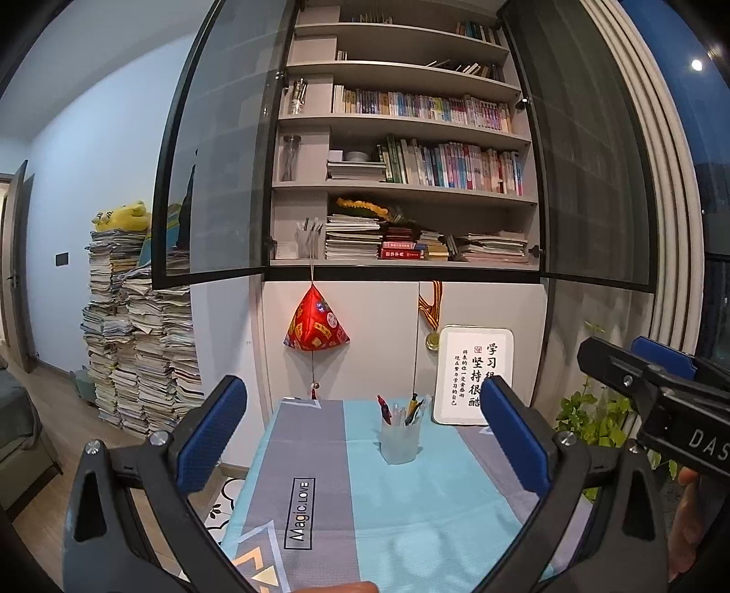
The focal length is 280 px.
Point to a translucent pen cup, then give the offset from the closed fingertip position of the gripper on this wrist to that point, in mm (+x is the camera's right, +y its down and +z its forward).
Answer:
(400, 440), offset (62, 225, 329)

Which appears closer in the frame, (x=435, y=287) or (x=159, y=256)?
(x=159, y=256)

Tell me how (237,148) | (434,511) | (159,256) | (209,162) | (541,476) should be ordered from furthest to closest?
(237,148)
(209,162)
(159,256)
(434,511)
(541,476)

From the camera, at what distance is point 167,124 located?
340mm

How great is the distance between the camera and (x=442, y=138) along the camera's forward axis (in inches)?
38.60

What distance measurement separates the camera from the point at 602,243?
0.63m

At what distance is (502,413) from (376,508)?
1.291ft

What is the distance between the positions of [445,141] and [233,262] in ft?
3.06

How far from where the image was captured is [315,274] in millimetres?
905

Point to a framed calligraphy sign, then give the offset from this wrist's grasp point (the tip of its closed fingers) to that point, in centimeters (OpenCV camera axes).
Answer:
(475, 377), offset (25.9, 15.4, 48.4)

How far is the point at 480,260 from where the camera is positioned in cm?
101.0

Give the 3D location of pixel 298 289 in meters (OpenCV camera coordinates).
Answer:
(-0.219, -0.026, 0.886)

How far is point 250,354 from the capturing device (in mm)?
845

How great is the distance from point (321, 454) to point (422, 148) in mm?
1091

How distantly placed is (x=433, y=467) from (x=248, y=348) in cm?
66.1

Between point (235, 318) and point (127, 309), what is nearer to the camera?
point (235, 318)

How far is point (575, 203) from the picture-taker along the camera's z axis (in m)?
0.74

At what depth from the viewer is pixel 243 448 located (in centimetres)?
89.9

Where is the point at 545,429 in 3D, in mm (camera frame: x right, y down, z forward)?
(59, 44, 71)

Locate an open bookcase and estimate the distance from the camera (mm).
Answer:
[402,151], 990 mm

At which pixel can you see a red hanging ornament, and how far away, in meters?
(315, 322), 0.777 meters
